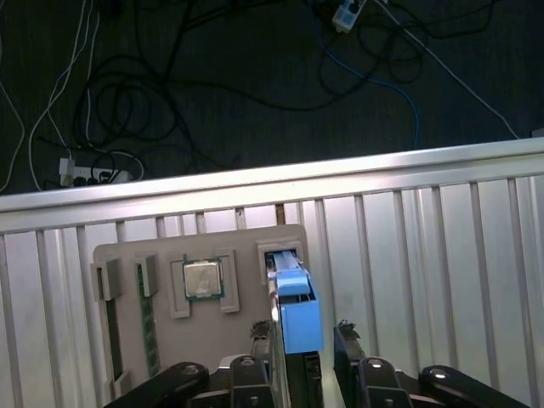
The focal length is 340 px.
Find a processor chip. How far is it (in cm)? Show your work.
Pixel: (202, 274)
Edges: (202, 261), (203, 298)
Size in the image = sqrt((203 - 202)^2 + (298 - 261)^2) = 37 px
Actual size ≈ 3.4 cm
Depth = focal length * actual size / size in the image = 340 * 3.4 / 37 = 31.2 cm
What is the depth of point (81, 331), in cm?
32.9
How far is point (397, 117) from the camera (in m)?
1.148
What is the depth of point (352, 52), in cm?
114.6
